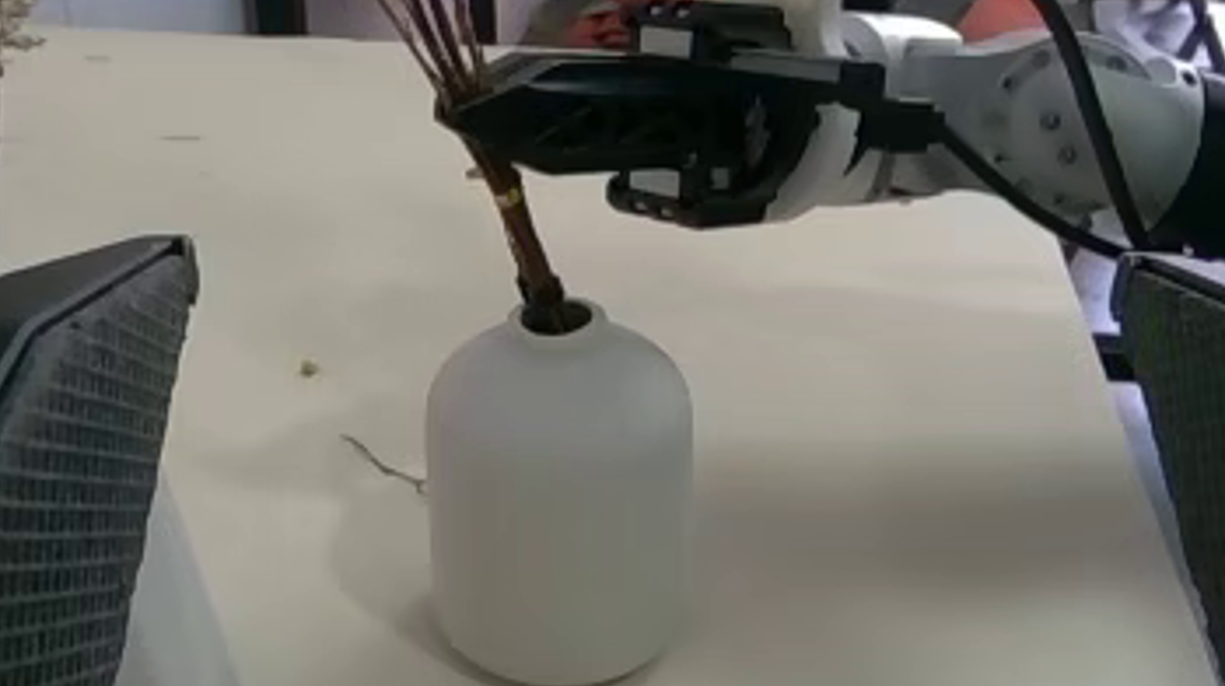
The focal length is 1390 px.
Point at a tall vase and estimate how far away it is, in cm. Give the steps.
Position in the image: (558, 435)
Endpoints: (428, 497), (687, 497)
Span in the image = 687 - 428 = 259 px
Real span: about 6.8 cm
Depth = focal length * real span / span in the image = 1390 * 6.8 / 259 = 36.5 cm
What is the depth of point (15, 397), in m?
0.072
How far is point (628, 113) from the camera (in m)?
0.348
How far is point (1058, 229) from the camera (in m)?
0.402
